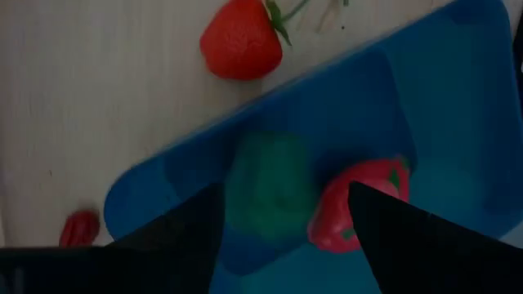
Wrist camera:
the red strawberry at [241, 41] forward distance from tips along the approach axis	3.7 cm
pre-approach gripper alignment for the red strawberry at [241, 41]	left by 2.1 cm, then up by 6.1 cm
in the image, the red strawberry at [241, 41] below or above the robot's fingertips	above
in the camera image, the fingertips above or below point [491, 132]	below
